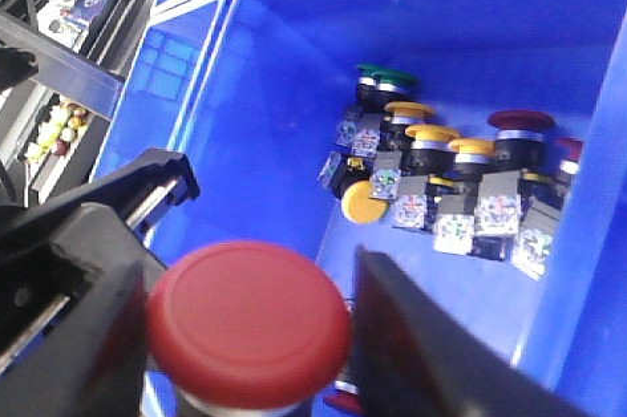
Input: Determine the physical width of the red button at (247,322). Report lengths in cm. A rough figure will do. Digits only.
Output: 3
